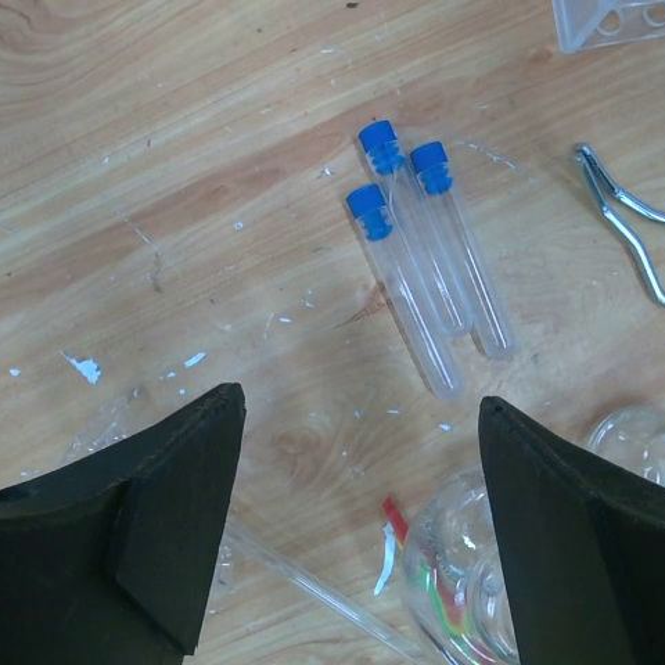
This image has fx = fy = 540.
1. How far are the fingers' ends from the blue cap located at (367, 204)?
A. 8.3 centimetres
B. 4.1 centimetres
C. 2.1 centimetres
A
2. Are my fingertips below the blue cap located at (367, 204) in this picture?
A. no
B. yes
B
